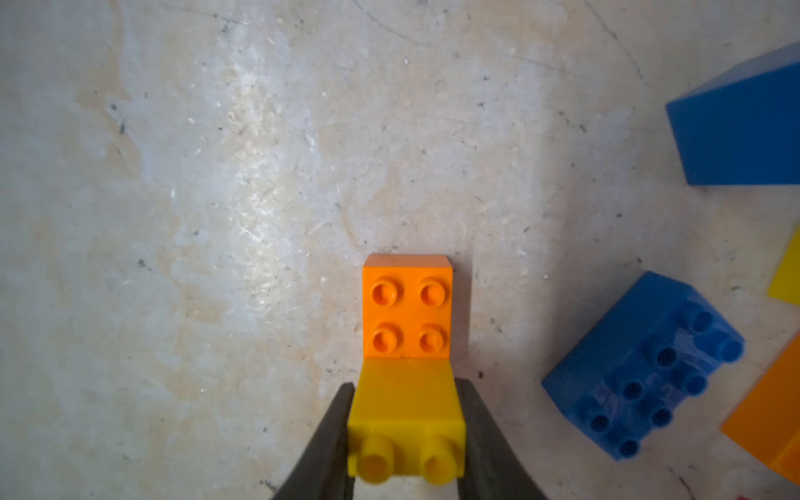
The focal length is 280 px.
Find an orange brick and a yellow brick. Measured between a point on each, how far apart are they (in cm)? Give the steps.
Orange brick: pixel (406, 282), depth ≈ 9.9 cm
Yellow brick: pixel (406, 428), depth ≈ 7.3 cm
Offset in the image plane ≈ 3.3 cm
Depth offset = 9.9 - 7.3 = 2.6 cm
Straight-line distance = sqrt(offset in the image plane^2 + depth offset^2) = sqrt(3.3^2 + 2.6^2) = 4.2 cm
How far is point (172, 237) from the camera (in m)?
0.117
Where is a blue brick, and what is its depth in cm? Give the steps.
Pixel: (646, 360)
Edge pixels: (579, 428), (706, 301)
Size in pixels = sqrt((706 - 579)^2 + (428 - 301)^2) = 180 px
Real size ≈ 6.1 cm
Depth = focal length * real size / size in pixels = 280 * 6.1 / 180 = 9.5 cm
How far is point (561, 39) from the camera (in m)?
0.105
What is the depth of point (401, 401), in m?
0.080
